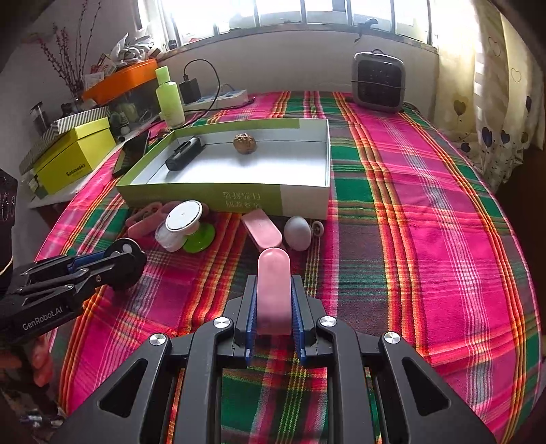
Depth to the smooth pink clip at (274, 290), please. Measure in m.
I'd say 0.104 m.
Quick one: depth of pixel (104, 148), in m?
About 0.406 m from the camera.
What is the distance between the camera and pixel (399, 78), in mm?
It's roughly 281 mm from the lens.
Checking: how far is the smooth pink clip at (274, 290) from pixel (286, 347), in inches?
They're about 1.7 in apart.
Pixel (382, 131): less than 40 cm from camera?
Yes
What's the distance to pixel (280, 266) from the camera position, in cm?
Its depth is about 11.2 cm.
